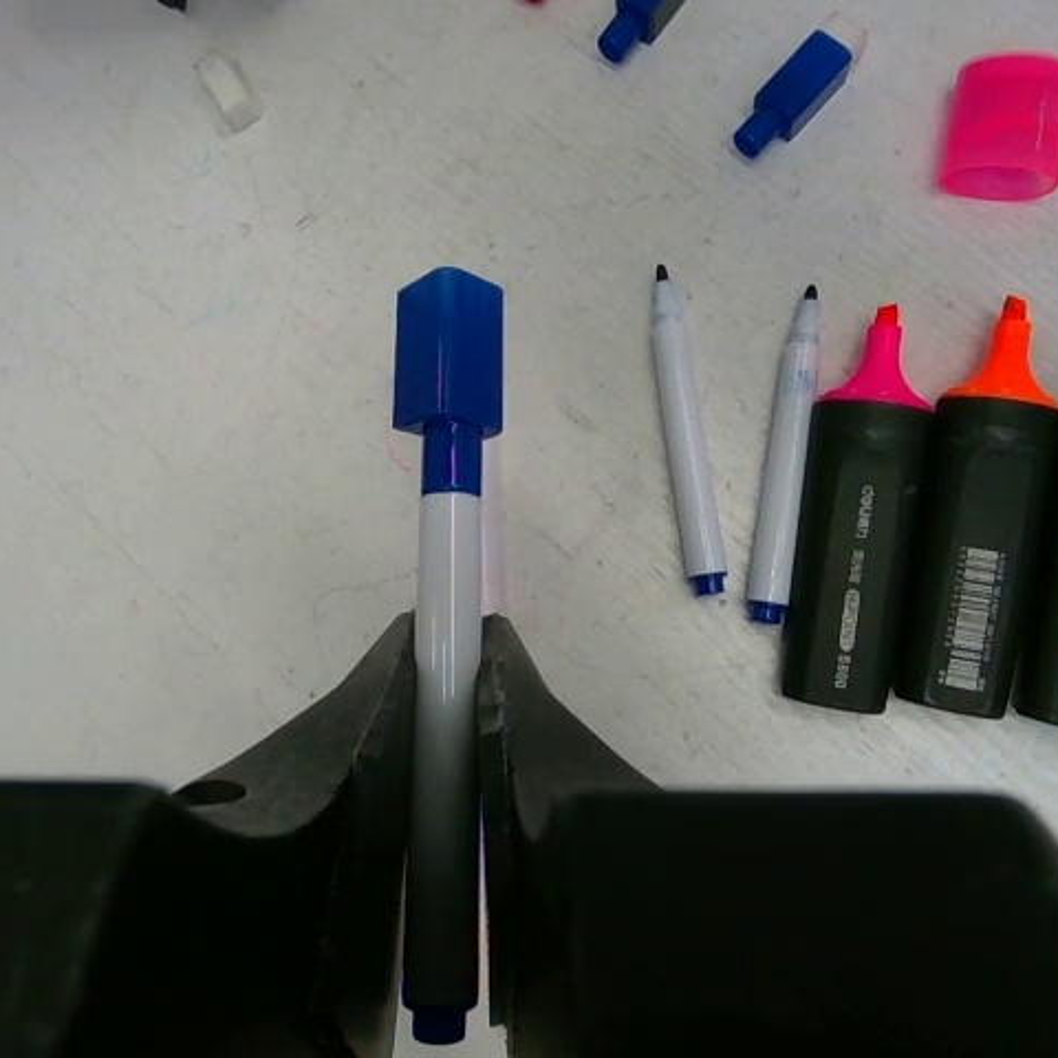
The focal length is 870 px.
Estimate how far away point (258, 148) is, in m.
0.264
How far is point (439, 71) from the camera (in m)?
0.255
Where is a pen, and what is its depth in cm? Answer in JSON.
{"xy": [702, 541], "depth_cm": 21.5}
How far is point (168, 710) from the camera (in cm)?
24.6
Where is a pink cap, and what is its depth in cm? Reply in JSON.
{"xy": [1006, 142], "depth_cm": 20.7}
